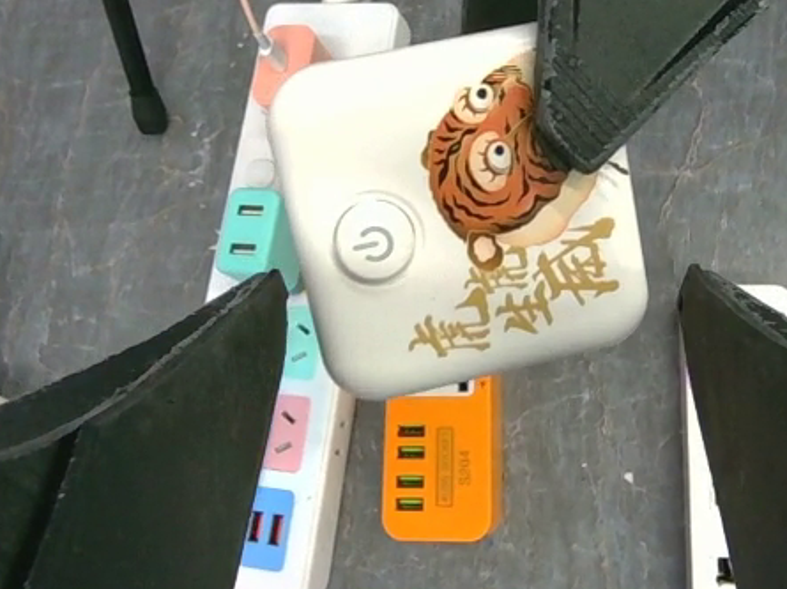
The coloured power strip located at (x=349, y=30) is located 29.7 cm from the end effector's fingertips.
In this image, the orange socket block located at (x=443, y=425) sits on the gripper's left.
For the fingertips to be even with the orange socket block located at (x=443, y=425), the arm must advance 5.8 cm.
